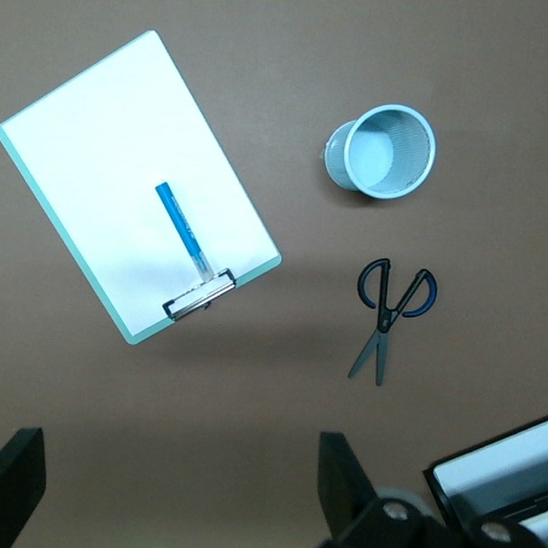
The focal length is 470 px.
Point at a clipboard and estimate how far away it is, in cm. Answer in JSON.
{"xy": [121, 129], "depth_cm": 54.8}
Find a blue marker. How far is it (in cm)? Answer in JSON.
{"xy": [167, 196], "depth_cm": 54.6}
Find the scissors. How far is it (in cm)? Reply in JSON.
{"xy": [386, 314], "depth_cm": 58.1}
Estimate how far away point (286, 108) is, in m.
0.542
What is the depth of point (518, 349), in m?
0.589
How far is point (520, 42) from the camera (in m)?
0.526
